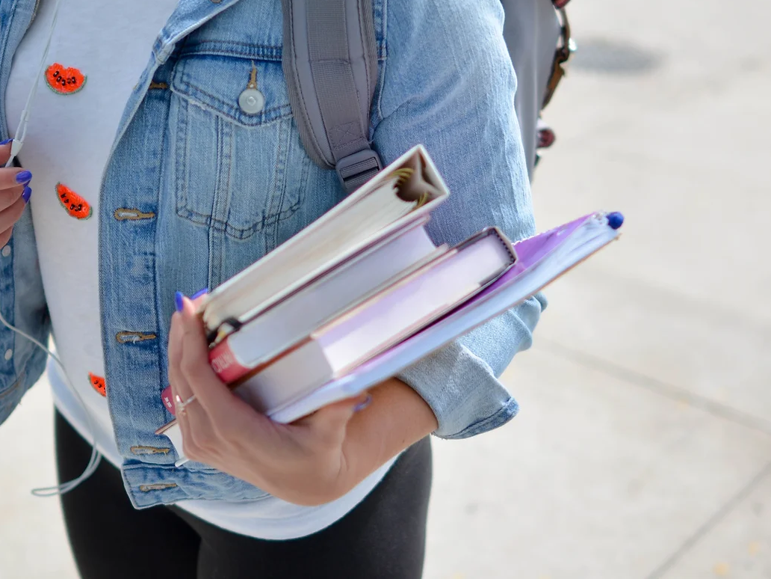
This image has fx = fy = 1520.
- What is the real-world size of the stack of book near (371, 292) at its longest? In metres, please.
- 0.324 m
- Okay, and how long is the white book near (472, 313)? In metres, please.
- 0.268 m
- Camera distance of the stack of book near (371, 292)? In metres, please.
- 1.004 m
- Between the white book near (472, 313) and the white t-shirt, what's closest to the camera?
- the white book
